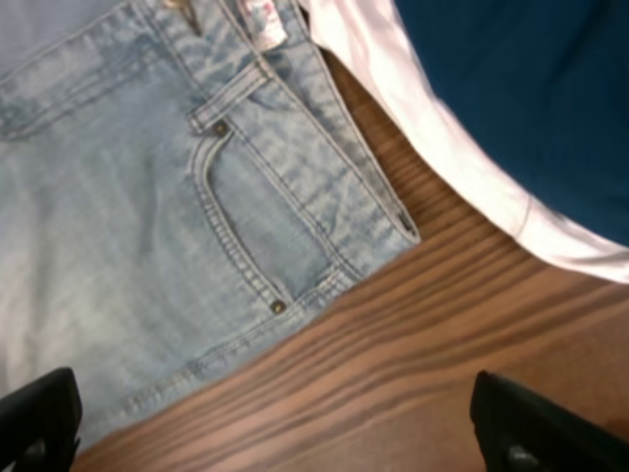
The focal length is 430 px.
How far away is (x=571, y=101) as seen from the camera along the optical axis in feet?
0.692

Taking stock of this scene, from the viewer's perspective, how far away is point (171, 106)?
249 millimetres

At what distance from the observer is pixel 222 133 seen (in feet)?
0.815

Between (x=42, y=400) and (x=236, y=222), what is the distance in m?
0.190

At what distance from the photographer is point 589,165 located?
8.53 inches

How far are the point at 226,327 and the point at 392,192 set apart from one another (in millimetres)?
134

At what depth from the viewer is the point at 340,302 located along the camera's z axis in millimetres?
264

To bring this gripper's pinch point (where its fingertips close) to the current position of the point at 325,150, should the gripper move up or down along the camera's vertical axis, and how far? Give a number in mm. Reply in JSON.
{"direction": "up", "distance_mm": 83}

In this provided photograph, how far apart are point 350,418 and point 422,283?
0.344 feet

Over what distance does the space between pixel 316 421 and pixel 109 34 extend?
27.8 centimetres

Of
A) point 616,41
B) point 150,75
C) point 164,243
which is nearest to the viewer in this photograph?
point 616,41

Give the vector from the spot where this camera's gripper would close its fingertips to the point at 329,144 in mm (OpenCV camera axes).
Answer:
(15, -86, 145)

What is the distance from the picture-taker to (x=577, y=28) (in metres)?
0.203

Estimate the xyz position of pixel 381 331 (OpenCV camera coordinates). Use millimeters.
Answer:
(41, 58, 265)

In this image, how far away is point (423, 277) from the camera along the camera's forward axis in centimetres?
25.4

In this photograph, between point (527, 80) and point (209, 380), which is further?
point (209, 380)

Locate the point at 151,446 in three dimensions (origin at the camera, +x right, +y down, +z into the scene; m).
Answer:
(-0.124, 0.160, 0.313)

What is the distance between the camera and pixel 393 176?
242mm

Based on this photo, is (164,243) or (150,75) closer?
(150,75)

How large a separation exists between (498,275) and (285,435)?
0.176 m

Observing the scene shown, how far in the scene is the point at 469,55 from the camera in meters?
0.213

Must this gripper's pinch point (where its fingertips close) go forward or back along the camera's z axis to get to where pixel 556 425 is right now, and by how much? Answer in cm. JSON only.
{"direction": "back", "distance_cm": 2.3}

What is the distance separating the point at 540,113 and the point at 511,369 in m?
0.146

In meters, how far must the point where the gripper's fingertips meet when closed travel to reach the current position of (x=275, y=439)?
0.229

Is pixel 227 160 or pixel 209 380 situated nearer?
pixel 227 160

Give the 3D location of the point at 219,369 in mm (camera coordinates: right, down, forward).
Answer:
(-64, 89, 282)

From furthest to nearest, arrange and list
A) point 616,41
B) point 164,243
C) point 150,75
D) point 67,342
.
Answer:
point 67,342 → point 164,243 → point 150,75 → point 616,41
